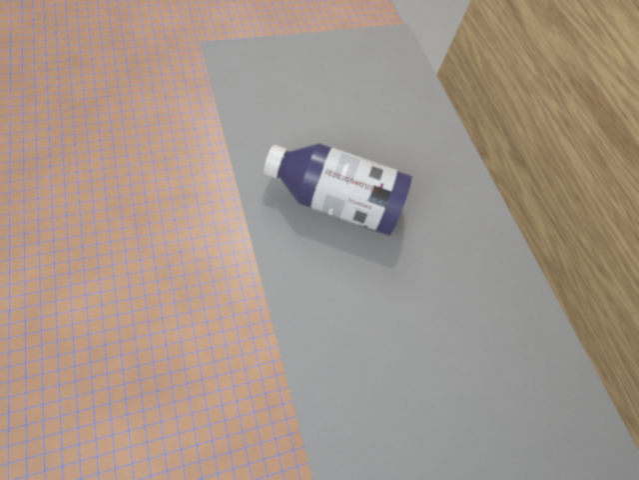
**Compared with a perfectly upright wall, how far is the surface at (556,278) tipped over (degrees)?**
0 deg

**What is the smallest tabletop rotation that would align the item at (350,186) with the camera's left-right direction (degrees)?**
19 deg

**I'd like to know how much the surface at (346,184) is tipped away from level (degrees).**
31 deg

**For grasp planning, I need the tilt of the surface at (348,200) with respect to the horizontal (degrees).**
56 deg

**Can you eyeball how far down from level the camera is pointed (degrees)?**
62 deg

